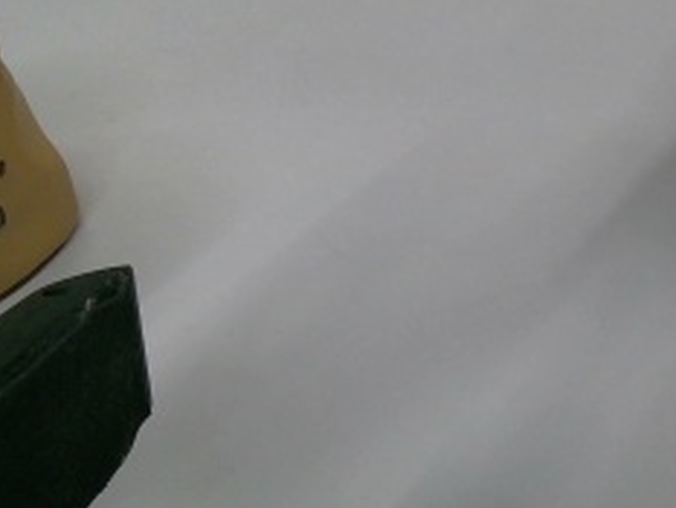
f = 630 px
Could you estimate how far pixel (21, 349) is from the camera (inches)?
2.8 inches
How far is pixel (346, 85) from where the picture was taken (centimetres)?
25.3 centimetres
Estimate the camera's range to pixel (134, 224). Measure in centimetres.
21.0 centimetres
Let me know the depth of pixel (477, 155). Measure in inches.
8.9 inches
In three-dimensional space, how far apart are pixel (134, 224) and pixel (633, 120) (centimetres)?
18.7 centimetres
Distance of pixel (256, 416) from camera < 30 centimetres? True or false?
true
